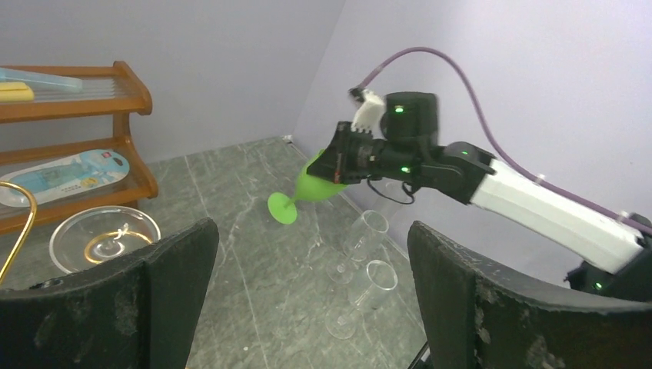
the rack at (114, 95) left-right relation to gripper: left
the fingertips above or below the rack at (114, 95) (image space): below
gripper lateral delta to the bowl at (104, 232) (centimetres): 16.3 to the left
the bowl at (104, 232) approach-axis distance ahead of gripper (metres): 0.049
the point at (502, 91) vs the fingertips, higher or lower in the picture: higher
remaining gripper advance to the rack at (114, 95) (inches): 11.6
